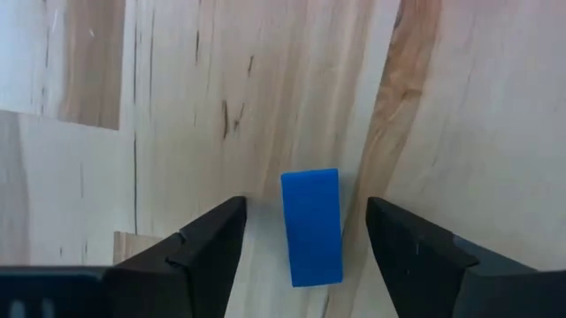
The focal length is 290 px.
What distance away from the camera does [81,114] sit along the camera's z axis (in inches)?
4.21

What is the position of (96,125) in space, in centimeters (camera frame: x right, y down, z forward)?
(-7.2, -1.3, 10.8)

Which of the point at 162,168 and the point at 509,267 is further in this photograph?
the point at 162,168

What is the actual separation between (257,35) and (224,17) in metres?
0.013

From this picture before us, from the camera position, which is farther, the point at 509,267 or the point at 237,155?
the point at 237,155

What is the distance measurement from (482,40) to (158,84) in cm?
12.1

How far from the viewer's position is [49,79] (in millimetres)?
104

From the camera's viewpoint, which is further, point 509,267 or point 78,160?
point 78,160

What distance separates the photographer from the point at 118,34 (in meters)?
0.101

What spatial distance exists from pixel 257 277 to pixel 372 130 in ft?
0.263

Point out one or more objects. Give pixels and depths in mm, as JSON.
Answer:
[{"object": "small blue eraser", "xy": [311, 227], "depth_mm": 110}]

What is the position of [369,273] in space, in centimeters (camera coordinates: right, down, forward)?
(3.8, 5.0, 12.7)

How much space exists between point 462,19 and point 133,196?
5.63 inches

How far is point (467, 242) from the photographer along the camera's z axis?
70 mm

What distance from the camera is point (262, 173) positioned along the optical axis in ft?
0.378

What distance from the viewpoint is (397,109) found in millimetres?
111

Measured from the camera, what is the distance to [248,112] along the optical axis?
4.30 inches

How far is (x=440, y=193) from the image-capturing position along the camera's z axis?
0.119 metres
